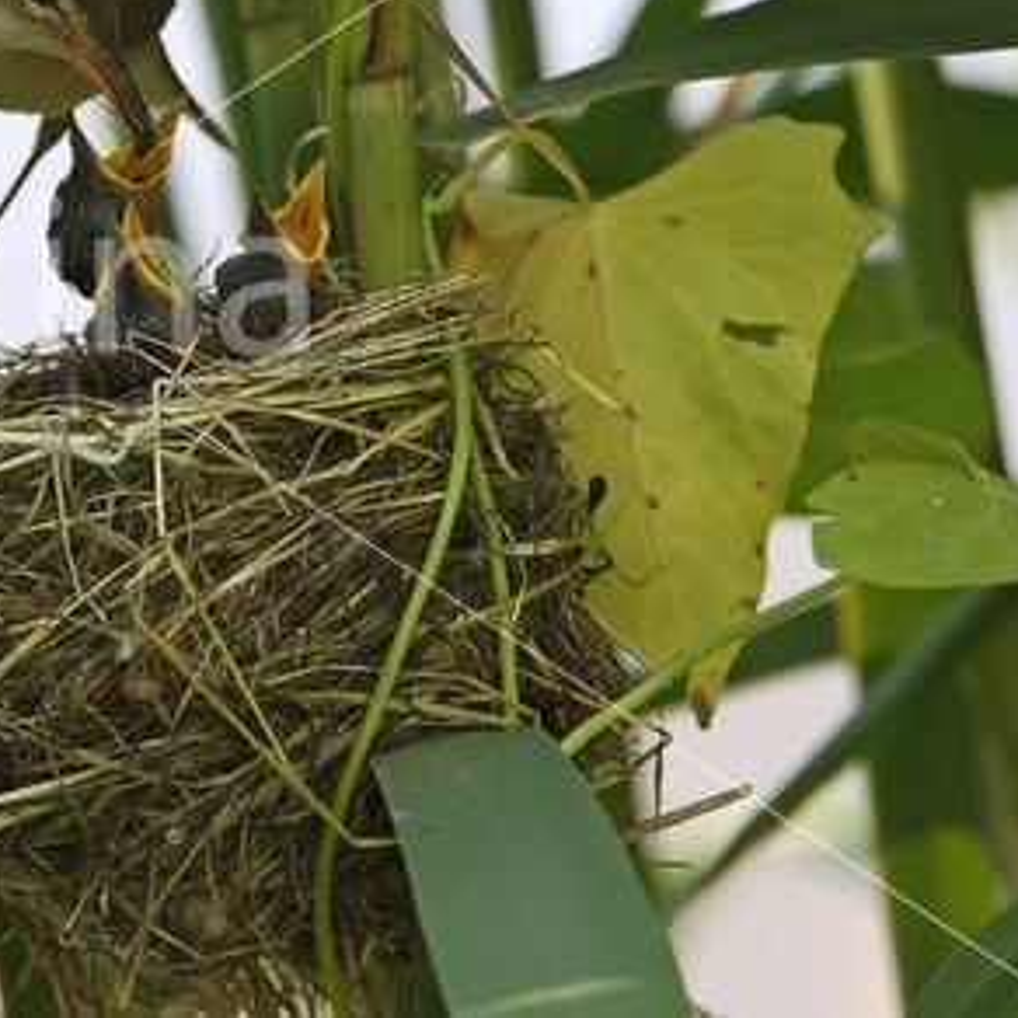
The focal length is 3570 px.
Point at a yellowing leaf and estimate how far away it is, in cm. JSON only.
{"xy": [681, 364], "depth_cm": 36.1}
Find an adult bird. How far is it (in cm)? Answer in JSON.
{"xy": [22, 1], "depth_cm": 42.0}
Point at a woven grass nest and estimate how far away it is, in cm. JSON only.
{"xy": [179, 636], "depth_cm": 34.1}
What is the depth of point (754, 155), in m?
0.364
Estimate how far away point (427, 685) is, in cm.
33.9
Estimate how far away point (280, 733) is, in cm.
33.9
